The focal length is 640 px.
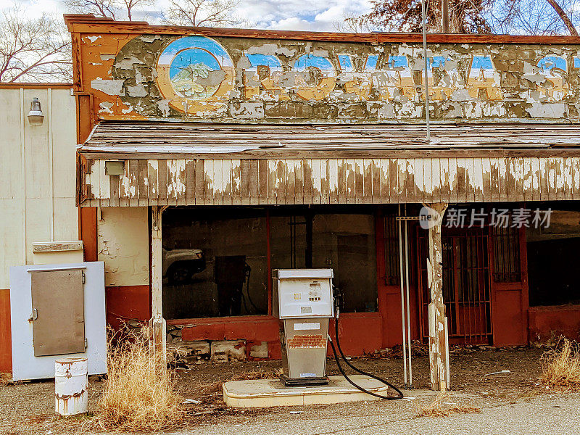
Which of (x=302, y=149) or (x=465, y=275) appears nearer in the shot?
(x=302, y=149)

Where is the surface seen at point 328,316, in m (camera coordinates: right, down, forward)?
(0.47, 1.21, 7.87)

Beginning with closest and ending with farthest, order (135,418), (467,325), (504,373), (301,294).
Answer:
(135,418) < (301,294) < (504,373) < (467,325)

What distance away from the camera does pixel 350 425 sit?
669cm

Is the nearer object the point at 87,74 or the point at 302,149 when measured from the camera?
the point at 302,149

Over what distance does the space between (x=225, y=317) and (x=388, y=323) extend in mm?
2721

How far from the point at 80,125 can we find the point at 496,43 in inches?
276

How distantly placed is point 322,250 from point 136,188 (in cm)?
407

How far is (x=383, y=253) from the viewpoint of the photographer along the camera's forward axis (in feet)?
35.4

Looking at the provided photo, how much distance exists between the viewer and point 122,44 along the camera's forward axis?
1004cm

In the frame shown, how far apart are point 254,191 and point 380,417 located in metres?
2.91

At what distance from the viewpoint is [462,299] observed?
36.6ft

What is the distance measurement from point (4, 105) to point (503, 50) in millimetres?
8167

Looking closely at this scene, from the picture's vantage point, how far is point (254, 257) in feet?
34.0

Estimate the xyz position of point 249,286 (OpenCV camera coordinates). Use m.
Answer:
(-0.65, 1.10, 10.35)

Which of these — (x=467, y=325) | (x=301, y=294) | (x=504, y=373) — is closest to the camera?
(x=301, y=294)

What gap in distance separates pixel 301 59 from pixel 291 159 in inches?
139

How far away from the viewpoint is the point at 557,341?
36.7 feet

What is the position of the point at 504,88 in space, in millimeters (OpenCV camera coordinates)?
(3669, -2197, 10977)

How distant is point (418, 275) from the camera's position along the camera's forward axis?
1102cm

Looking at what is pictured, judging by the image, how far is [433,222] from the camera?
8.07 m

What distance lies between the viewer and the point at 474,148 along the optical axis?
7906 mm
